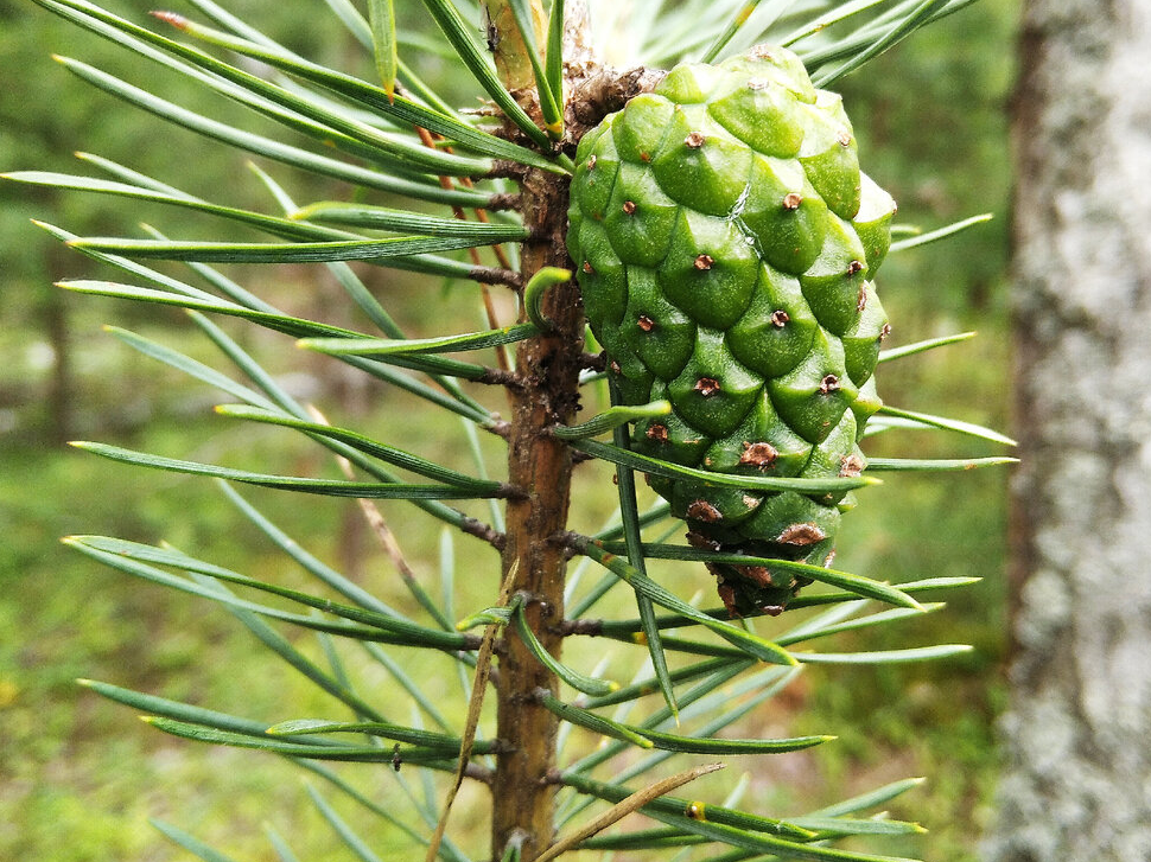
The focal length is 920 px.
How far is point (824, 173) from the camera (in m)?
0.070
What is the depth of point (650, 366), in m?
0.071
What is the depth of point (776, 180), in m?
0.068
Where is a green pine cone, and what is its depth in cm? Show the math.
Location: (738, 298)
Edge pixels: (708, 66), (773, 610)
Span in pixels = sqrt((773 - 708)**2 + (610 - 66)**2) = 548 px
Actual span ~ 4.1 cm
Distance from the camera = focal length * actual span / span in pixels = 920 * 4.1 / 548 = 6.9 cm
